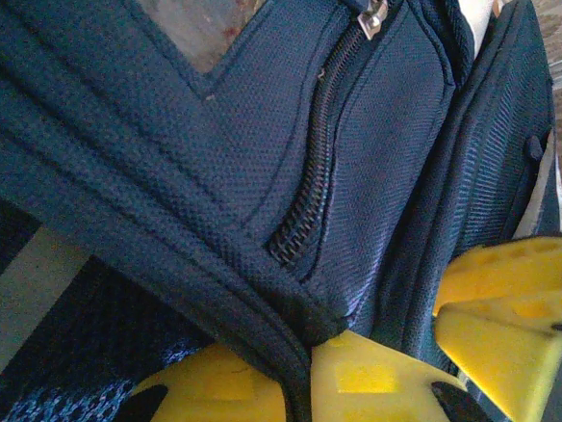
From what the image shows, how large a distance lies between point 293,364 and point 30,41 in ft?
0.223

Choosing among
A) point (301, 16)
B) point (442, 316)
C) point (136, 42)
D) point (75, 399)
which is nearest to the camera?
point (136, 42)

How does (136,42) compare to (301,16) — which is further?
(301,16)

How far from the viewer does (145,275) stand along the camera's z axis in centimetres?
6.3

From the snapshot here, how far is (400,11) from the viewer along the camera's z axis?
12.7 centimetres

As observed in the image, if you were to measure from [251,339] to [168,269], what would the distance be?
0.81 inches

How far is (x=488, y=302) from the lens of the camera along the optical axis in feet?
0.409

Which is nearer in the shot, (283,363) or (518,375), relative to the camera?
(283,363)

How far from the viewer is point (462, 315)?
123 millimetres

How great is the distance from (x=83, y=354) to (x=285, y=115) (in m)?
0.072

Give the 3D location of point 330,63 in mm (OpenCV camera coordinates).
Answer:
(15, -44, 110)

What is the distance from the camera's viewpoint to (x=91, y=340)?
0.273 feet

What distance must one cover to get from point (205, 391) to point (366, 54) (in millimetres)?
104

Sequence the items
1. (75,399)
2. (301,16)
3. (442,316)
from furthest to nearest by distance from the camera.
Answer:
1. (442,316)
2. (301,16)
3. (75,399)

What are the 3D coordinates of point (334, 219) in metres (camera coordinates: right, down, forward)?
(0.014, 0.002, 0.099)

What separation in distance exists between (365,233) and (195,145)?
0.057 m

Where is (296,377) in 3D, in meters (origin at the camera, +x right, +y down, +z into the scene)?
(0.003, 0.032, 0.073)

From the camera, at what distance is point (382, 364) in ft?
0.231

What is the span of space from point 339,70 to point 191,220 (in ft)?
0.231

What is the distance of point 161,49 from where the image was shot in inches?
2.58

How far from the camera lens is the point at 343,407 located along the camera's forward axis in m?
0.057

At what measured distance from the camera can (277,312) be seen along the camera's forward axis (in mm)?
77

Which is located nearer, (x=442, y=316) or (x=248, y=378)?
(x=248, y=378)
